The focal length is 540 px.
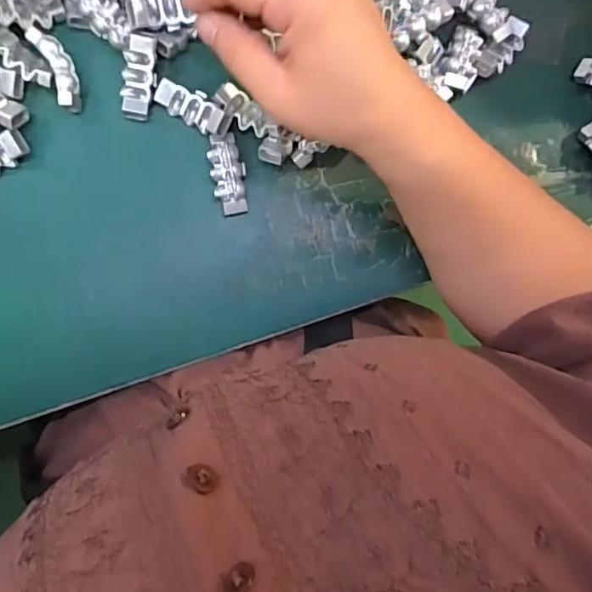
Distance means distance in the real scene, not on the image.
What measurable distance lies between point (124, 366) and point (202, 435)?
0.127 m

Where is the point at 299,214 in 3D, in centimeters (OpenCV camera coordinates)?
(0.2, -5.1, 34.1)

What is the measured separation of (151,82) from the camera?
12.54 inches

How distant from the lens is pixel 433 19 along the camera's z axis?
0.323 metres

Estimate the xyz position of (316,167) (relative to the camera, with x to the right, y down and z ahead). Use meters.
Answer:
(0.013, -0.082, 0.343)

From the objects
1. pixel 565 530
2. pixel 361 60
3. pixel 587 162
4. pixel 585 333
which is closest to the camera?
pixel 565 530

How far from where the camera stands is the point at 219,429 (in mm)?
232

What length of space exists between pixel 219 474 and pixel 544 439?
13.1 cm

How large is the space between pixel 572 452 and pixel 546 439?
1.0 centimetres

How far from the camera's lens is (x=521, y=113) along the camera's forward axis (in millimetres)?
361

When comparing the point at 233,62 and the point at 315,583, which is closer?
the point at 315,583

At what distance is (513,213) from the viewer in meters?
0.279

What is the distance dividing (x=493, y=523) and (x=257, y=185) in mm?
228

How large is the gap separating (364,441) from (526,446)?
0.208 feet

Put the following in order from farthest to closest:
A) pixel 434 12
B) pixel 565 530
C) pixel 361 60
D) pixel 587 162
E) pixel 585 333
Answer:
pixel 587 162, pixel 434 12, pixel 585 333, pixel 361 60, pixel 565 530

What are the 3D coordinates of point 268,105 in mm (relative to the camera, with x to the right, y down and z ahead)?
(-13, -90, 254)

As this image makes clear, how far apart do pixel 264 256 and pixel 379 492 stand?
173 millimetres

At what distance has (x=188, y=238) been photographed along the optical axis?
33.8cm

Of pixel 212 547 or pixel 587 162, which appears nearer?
pixel 212 547

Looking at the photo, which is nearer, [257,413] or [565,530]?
[565,530]

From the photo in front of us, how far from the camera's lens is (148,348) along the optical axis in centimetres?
33.9

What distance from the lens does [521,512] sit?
0.193 metres

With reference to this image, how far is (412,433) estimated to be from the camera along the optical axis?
0.220 metres
